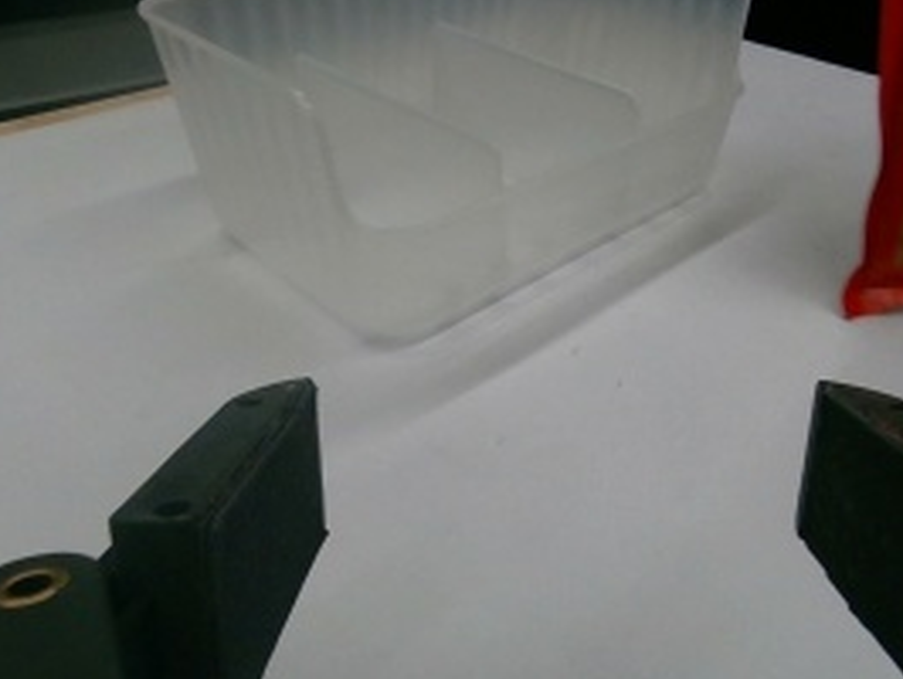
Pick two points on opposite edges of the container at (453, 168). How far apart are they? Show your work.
Actual size ≈ 23.1 cm
Edge pixels: (198, 162), (714, 162)
Size in the image = 714 - 198 = 516 px
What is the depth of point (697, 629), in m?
0.191
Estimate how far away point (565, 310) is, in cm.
29.1
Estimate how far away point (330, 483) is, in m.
0.221
